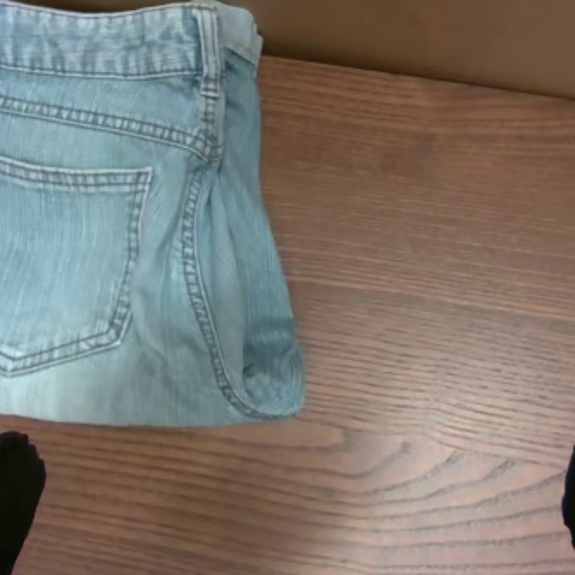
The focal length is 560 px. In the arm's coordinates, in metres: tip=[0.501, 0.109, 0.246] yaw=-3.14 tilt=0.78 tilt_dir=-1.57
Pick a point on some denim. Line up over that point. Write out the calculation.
Denim: pixel (73, 300)
Where the gripper would land: (300, 456)
Gap right in the image ≈ -0.137 m
Gap up in the image ≈ 0.087 m
Image right, in the arm's axes = (cos(yaw), sin(yaw)) = (cos(-3.14), sin(-3.14)) = (-1.000, -0.002)
Image up, in the arm's axes = (-sin(yaw), cos(yaw)) = (0.002, -1.000)
Move = gap right × image right + gap up × image up = -0.137 × (-1.000, -0.002) + 0.087 × (0.002, -1.000) = (0.137, -0.087) m
New position = tip + move = (0.501, 0.109) + (0.137, -0.087) = (0.638, 0.022) m
Distance to move = √(0.137² + (-0.087)²) = 0.162 m
Lined up to begin with (within 0.02 m)? 0.162 ≥ 0.02, so no
